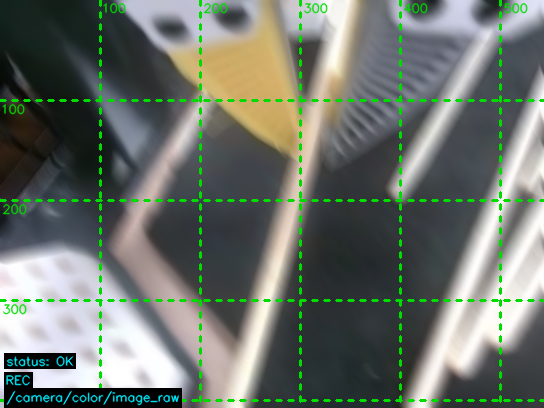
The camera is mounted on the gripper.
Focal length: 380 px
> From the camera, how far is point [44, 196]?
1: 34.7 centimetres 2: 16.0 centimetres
2: 16.0 centimetres
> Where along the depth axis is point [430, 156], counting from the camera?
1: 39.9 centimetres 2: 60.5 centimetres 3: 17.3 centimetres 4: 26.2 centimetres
3: 17.3 centimetres
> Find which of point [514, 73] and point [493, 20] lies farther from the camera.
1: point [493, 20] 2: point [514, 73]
2: point [514, 73]
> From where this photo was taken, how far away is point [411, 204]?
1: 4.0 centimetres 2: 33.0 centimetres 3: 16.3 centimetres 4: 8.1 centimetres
3: 16.3 centimetres
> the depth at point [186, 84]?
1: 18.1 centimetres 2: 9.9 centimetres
1: 18.1 centimetres
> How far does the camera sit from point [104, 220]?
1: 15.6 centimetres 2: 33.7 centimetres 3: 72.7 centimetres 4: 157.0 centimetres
1: 15.6 centimetres
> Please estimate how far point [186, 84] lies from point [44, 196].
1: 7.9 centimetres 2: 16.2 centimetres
1: 7.9 centimetres
